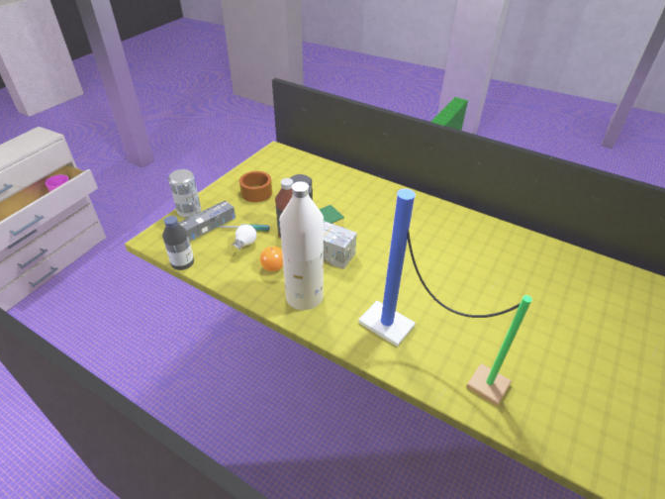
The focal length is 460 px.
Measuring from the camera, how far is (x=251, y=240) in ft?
3.914

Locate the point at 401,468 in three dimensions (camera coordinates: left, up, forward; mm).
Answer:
(-227, -730, 1538)

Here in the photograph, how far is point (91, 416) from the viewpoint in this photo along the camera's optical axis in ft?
2.632

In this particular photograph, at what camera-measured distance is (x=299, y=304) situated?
3.440 ft

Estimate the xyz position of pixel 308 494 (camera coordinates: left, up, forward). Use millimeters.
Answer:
(79, -781, 1475)

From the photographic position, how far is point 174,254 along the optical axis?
1.112m

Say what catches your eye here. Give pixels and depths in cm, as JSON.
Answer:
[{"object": "can", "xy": [184, 192], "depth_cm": 123.9}, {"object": "bottle", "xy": [303, 249], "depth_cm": 93.4}, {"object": "box", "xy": [208, 220], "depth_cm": 123.4}]

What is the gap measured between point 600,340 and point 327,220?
27.72 inches

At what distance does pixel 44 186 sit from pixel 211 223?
3.992 feet

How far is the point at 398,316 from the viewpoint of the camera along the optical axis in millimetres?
1032

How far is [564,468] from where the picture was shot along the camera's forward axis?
31.71 inches

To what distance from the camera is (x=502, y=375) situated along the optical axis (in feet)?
3.030

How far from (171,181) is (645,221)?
3.953ft

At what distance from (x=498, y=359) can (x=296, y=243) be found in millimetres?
442

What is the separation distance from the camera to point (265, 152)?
1562 mm

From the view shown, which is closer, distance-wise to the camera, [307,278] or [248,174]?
[307,278]

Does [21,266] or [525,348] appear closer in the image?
[525,348]
